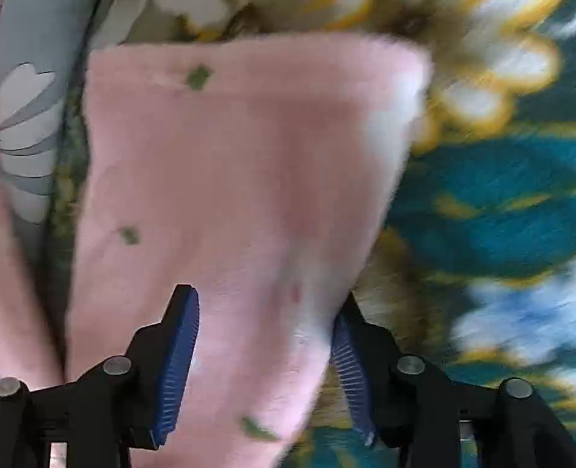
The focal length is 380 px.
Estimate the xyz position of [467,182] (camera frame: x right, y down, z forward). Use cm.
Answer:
(5.1, -1.3, 9.7)

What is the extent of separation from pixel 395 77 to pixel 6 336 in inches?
15.21

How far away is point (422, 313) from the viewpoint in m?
0.114

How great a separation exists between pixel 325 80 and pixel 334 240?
0.048 metres

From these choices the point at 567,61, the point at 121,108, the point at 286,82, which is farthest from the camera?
the point at 121,108

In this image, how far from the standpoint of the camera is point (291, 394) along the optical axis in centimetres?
13.2

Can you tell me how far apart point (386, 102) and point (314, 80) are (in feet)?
0.079

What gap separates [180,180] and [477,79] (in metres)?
0.120

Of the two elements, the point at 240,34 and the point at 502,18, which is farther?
the point at 240,34

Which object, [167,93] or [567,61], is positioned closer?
[567,61]

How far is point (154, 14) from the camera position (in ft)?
0.535

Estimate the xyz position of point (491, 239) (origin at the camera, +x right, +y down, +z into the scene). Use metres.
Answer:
(0.058, 0.003, 0.096)

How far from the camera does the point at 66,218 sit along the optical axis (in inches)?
9.96

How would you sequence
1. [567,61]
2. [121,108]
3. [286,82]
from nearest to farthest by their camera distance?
1. [567,61]
2. [286,82]
3. [121,108]

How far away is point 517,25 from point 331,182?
7.3cm

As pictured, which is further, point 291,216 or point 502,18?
point 291,216

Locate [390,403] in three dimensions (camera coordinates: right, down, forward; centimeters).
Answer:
(2.3, 3.8, 7.5)

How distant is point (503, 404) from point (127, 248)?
0.177 metres

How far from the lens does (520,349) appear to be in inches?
3.79

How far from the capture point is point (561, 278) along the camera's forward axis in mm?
86

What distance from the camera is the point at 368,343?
0.304 feet

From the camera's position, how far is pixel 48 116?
222mm

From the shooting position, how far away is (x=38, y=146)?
23.5 cm
